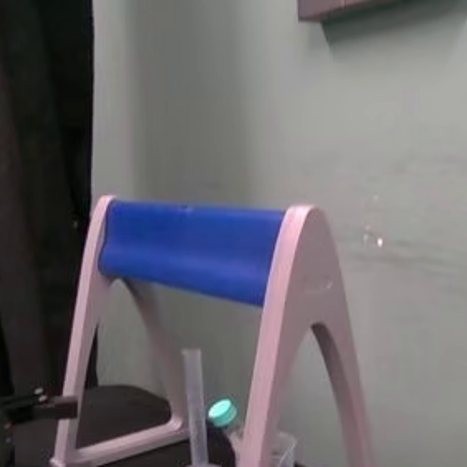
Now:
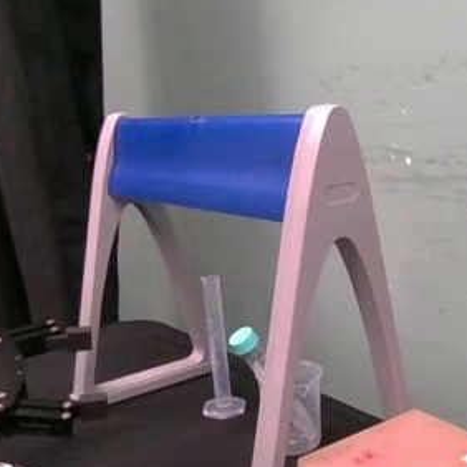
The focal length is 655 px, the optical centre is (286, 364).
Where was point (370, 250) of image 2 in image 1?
[342, 335]
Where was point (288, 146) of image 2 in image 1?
[269, 240]
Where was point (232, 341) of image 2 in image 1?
[212, 413]
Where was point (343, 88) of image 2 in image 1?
[320, 173]
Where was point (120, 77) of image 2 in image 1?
[107, 149]
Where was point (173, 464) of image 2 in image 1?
out of view
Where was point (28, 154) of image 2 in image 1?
[19, 223]
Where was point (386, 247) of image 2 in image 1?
[358, 321]
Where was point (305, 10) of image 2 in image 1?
[286, 101]
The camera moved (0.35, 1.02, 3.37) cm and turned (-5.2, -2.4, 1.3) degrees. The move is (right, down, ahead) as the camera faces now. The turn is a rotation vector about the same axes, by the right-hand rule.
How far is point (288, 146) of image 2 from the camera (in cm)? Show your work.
In image 1: (269, 240)
Lens distortion: small
With the camera's turn undone = (269, 240) rotated by (5.2, 2.4, -1.3) degrees = (293, 177)
Disparity in y = 177 - 146 = 31 px
Pixels from centre = 177 - 364 = -187 px
Depth = (focal length * move down - pixels from centre * move ahead) / disparity = (655 * 1.02 - (-187) * 3.37) / 31 = (668.1 - (-630.19)) / 31 = 1298.29 / 31 = 41.9 cm
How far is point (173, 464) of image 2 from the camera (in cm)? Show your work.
In image 1: out of view, so can't triangulate
Depth ≈ 54.7 cm
